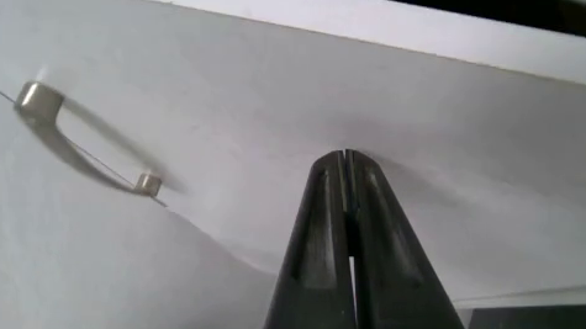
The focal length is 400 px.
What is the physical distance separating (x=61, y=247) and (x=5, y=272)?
5.56 inches

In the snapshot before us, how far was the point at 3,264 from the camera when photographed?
3.207 ft

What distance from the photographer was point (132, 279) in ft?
3.05

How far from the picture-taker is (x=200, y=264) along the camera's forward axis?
91.2 cm

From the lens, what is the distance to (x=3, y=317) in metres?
0.94

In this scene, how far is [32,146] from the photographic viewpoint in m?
1.07

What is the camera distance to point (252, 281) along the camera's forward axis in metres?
0.90

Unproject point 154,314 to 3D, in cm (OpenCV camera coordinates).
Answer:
(-30.9, 33.7, 90.2)

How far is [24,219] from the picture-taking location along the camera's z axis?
1007mm

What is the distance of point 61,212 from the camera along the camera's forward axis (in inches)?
39.48

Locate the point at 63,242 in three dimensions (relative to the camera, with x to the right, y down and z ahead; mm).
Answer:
(-542, 185, 975)

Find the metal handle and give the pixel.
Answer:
[66,147]
